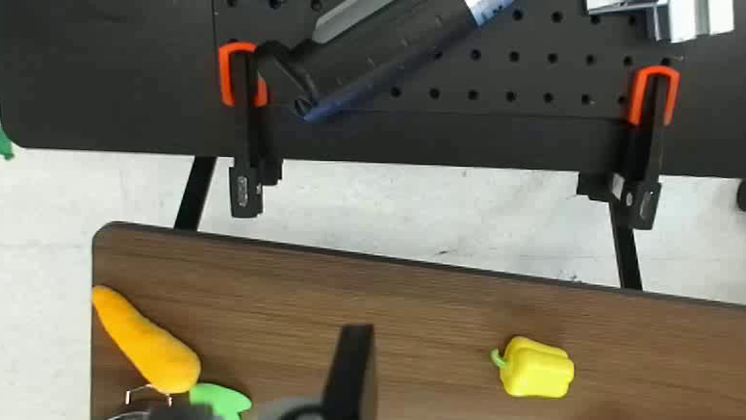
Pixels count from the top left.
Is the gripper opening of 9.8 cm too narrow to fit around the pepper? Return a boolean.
False

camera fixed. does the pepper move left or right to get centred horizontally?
left

